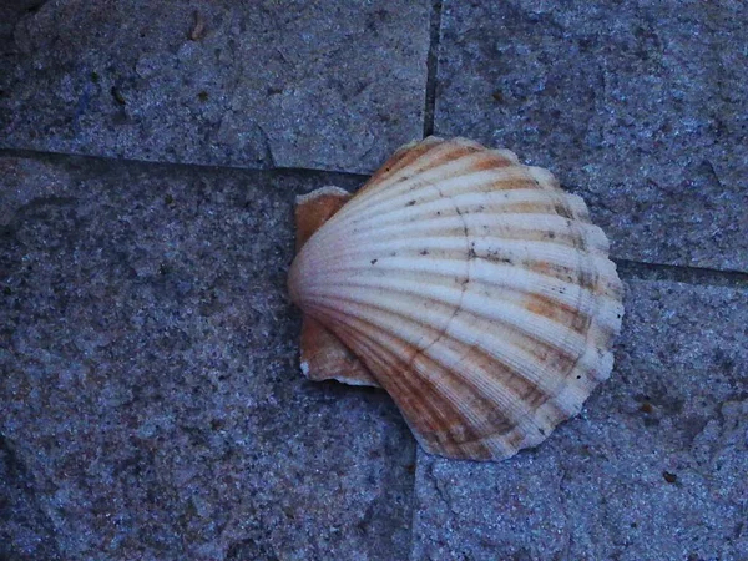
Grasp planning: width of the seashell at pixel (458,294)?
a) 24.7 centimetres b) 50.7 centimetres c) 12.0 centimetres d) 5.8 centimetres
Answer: c
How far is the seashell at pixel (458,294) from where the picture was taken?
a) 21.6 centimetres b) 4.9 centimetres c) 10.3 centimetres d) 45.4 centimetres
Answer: d
